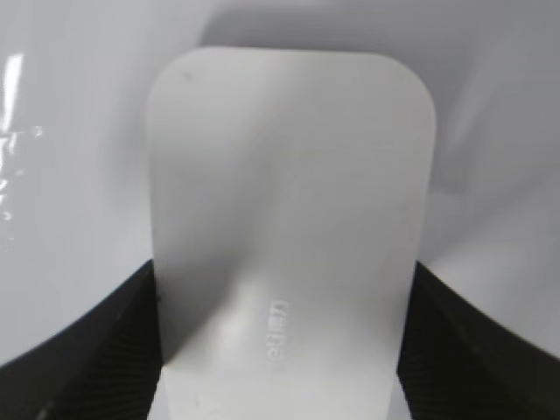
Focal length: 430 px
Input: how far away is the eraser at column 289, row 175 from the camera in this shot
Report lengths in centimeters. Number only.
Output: 9.8
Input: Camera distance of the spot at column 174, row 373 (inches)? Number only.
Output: 4.5
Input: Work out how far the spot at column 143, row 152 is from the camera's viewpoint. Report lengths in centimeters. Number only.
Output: 13.2
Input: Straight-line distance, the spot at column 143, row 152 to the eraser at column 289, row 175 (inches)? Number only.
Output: 2.2
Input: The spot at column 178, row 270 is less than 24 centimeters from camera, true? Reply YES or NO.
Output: YES
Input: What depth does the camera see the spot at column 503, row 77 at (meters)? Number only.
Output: 0.114
